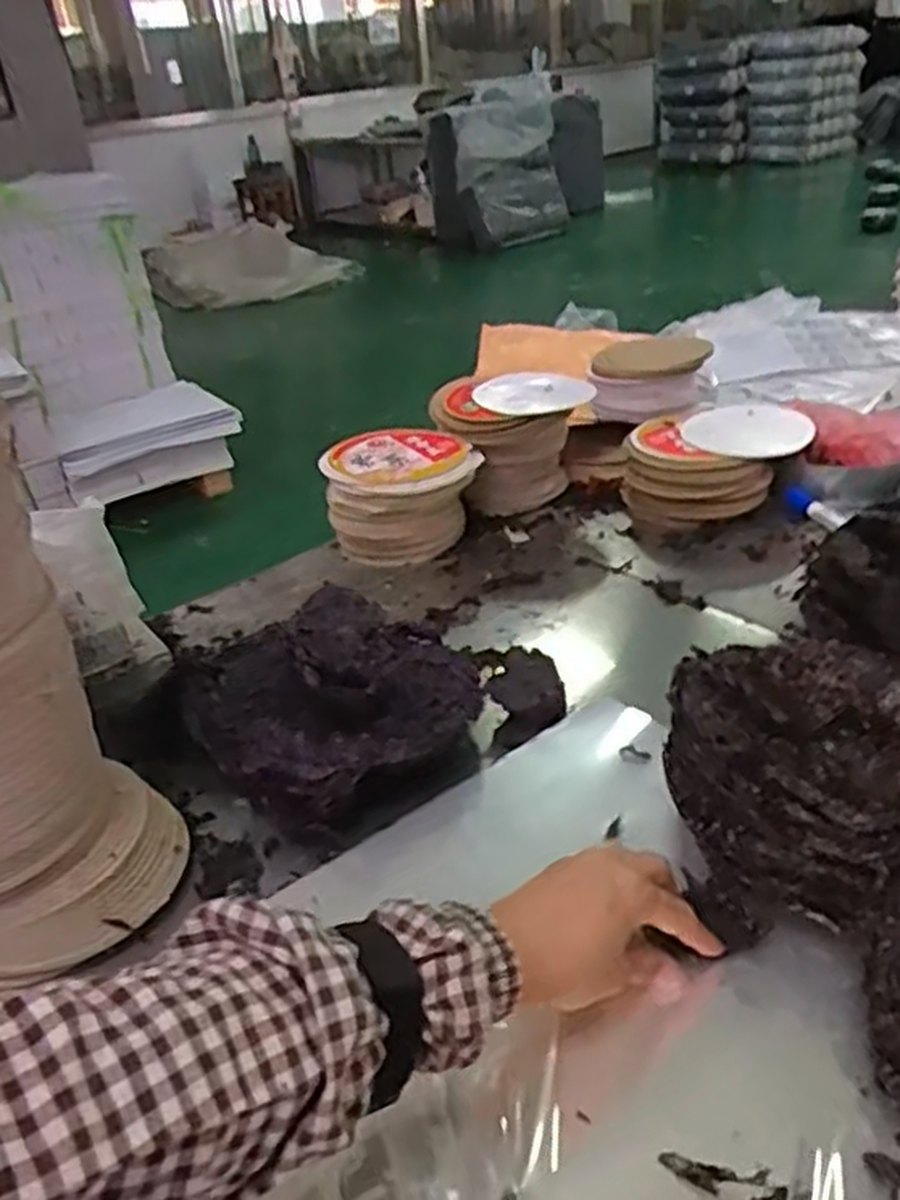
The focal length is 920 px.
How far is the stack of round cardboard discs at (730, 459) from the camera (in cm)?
102.2
